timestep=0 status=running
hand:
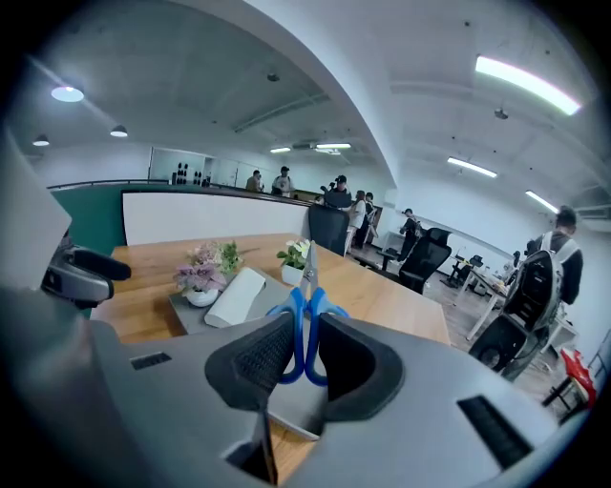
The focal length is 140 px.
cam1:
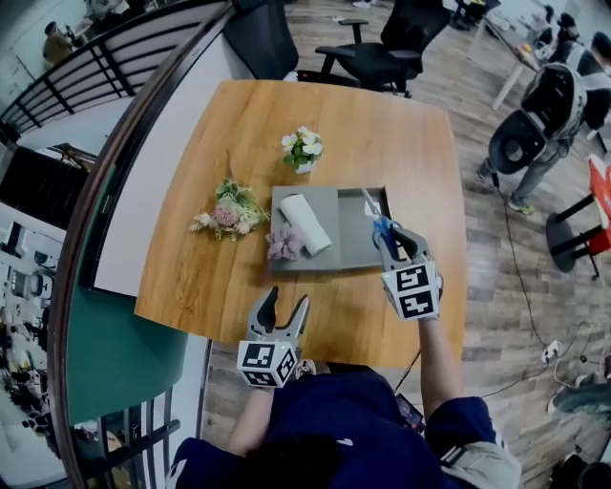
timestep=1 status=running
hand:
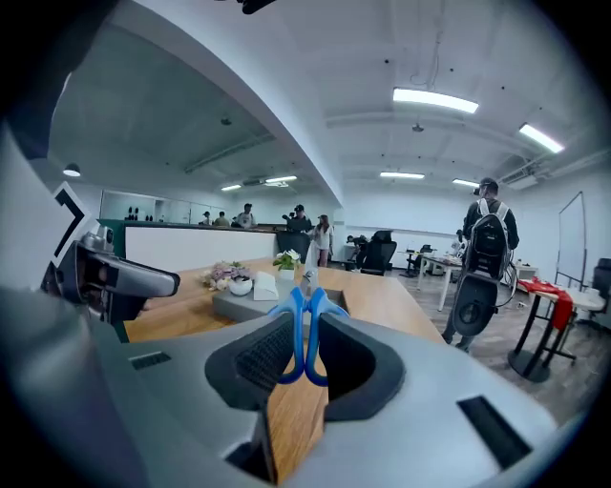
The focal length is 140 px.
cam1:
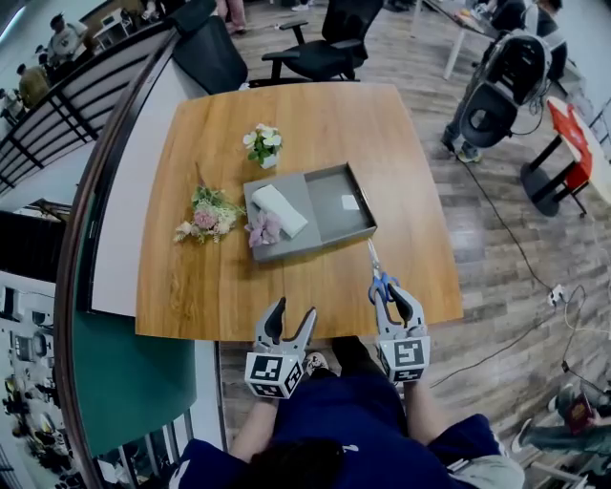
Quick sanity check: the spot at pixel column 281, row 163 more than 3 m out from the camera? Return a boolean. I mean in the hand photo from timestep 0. True
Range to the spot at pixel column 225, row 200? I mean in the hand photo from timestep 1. 5.94 m
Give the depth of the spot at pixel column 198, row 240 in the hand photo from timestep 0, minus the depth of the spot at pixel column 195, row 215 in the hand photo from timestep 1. -4.24 m
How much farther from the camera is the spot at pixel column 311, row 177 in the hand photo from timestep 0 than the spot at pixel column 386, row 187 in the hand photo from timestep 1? 0.88 m
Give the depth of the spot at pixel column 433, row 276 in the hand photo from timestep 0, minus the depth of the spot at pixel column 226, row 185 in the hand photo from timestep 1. -2.31 m
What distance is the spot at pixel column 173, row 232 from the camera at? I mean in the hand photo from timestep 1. 0.50 m
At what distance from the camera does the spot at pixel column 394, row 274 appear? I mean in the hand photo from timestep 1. 3.83 m
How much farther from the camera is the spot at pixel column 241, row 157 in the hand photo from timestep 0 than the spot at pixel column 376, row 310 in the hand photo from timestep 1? 4.65 m
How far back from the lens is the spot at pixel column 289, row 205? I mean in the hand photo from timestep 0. 0.94 m
